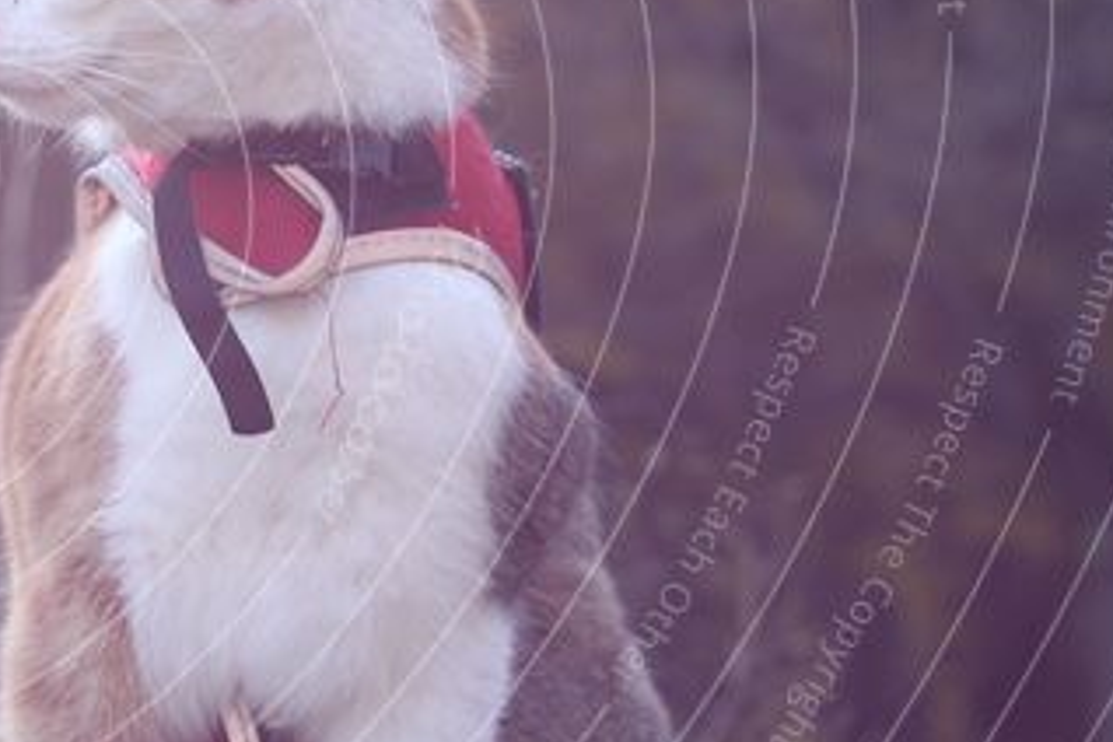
### What's the depth of the cat at (295, 523) in this frame, in inches?
The image puts the cat at (295, 523) at a depth of 46.5 inches.

### What's the length of the vector from the red harness at (320, 225) to the cat at (295, 523), in inches?
The 3D distance between the red harness at (320, 225) and the cat at (295, 523) comes to 3.1 inches.

### distance camera the red harness at (320, 225)
Use inches.
The estimated depth of the red harness at (320, 225) from the camera is 46.3 inches.

